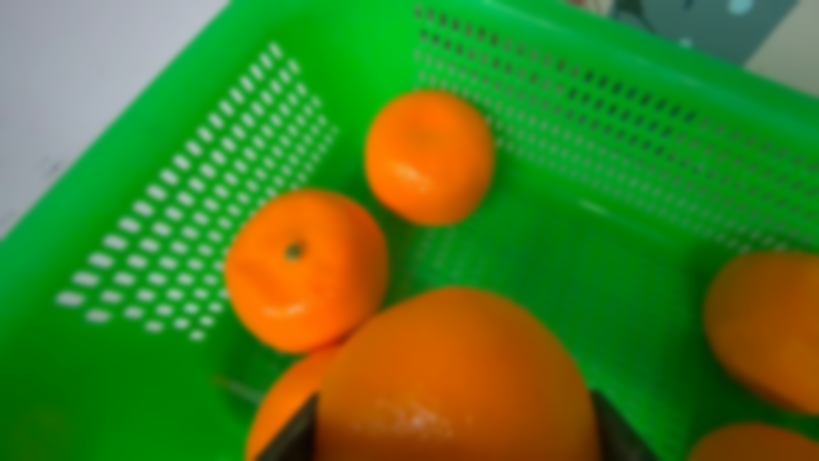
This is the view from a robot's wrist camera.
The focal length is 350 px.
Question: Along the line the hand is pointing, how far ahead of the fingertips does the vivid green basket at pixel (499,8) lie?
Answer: 130 mm.

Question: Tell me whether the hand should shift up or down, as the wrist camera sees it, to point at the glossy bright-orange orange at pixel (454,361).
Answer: Up.

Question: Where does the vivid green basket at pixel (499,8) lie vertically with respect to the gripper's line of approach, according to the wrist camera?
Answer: 95 mm up.

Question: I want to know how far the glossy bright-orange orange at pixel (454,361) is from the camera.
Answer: 73 mm.

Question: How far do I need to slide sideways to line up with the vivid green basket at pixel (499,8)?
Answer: 19 mm to the right.

